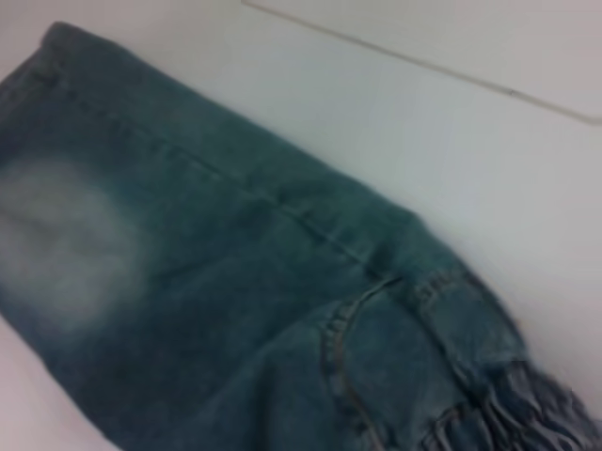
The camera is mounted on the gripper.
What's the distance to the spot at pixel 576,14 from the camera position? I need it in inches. 16.7 inches
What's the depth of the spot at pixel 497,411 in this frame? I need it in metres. 0.262 metres
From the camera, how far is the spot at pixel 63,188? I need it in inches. 16.1 inches
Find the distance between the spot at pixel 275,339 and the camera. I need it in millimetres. 309 millimetres
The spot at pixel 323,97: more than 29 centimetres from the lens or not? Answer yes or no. yes
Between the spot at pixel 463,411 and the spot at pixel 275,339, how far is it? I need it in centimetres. 10.3 centimetres
